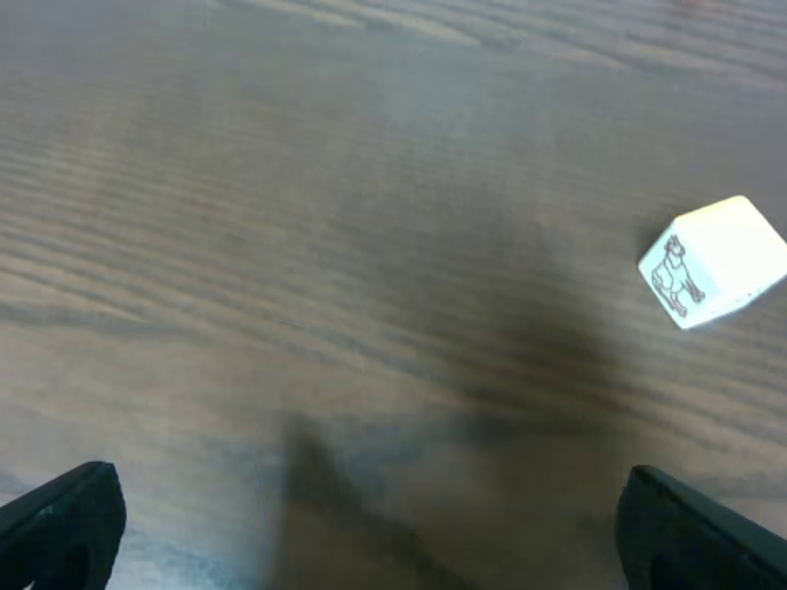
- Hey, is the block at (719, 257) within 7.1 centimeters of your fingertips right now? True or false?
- false
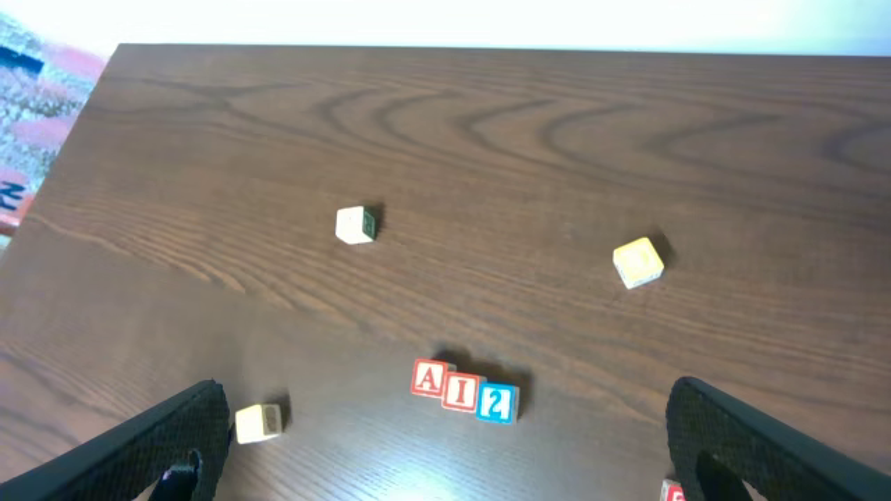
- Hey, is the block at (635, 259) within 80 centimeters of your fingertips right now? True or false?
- true
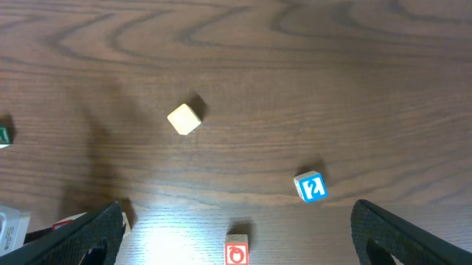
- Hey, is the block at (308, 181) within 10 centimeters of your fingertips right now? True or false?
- false
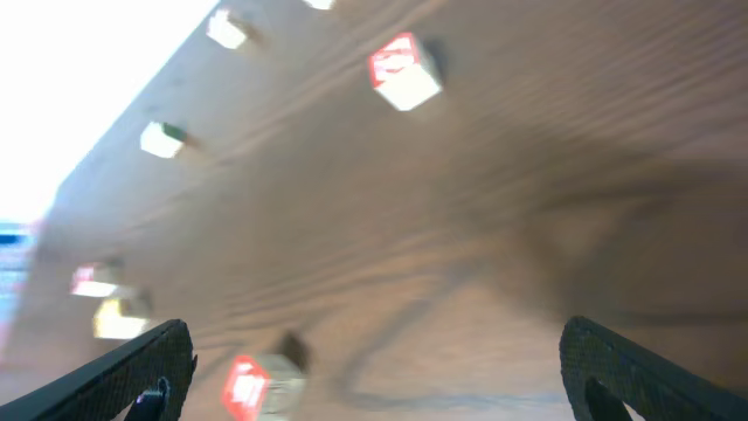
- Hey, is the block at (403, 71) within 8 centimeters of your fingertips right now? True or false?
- false
